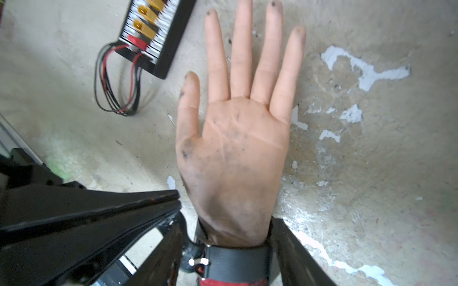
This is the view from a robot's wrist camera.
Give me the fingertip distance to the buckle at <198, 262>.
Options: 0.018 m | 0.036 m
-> 0.036 m
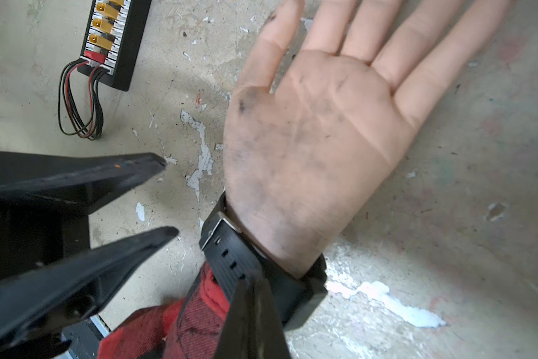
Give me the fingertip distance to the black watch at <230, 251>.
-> 0.024 m
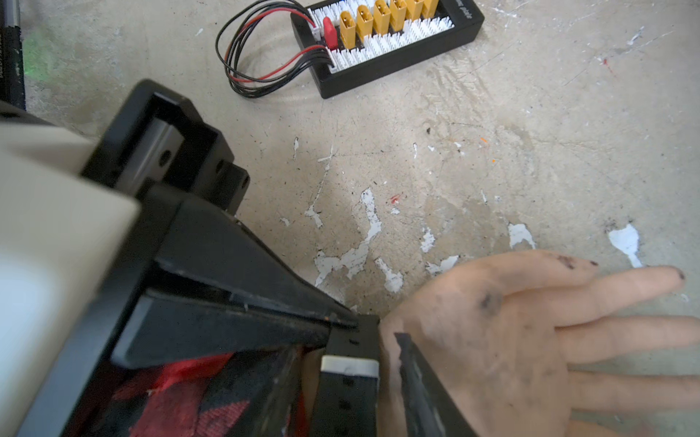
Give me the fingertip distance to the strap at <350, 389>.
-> 0.011 m
